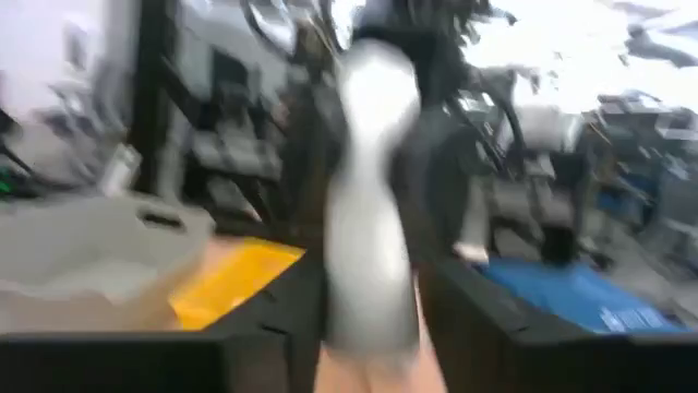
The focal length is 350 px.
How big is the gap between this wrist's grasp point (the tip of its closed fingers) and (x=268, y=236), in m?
0.457

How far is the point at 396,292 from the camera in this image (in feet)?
0.299

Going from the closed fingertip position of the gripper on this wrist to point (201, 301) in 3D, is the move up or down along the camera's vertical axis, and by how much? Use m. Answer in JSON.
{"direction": "down", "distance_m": 0.069}

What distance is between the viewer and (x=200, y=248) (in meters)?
0.363

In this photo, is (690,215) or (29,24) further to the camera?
(29,24)

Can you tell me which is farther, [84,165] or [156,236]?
[84,165]

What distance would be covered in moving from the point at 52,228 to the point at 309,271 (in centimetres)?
32.4

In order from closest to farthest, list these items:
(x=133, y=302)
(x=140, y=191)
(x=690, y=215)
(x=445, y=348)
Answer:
(x=445, y=348)
(x=133, y=302)
(x=140, y=191)
(x=690, y=215)

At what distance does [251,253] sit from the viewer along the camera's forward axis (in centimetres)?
39.4

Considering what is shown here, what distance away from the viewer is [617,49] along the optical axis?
3.412 metres

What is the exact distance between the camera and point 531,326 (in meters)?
0.060

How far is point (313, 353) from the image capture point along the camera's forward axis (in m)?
0.080

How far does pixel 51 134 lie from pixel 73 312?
390.8cm

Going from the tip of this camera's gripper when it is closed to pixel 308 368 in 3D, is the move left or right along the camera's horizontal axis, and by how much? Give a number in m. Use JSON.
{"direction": "left", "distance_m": 0.018}

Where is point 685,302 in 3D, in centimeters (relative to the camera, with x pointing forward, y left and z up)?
(256.6, -249.8, -76.5)

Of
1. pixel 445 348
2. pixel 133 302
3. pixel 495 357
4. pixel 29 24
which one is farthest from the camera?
pixel 29 24

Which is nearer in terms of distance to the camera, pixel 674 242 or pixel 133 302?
pixel 133 302

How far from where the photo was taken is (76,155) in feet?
10.507

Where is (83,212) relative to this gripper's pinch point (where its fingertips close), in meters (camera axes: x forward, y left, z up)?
(0.224, 0.261, 0.006)

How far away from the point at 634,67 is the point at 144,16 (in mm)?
4368

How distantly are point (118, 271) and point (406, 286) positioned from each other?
375 mm

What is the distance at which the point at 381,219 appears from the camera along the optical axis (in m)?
0.096

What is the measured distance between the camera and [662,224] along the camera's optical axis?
8.859 ft

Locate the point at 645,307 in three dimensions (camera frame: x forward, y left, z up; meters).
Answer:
(0.425, -0.365, -0.132)

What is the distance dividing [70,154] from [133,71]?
352.6 centimetres

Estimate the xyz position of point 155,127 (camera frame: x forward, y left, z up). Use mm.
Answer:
(502, 273, 103)

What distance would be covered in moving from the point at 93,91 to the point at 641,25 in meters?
5.091
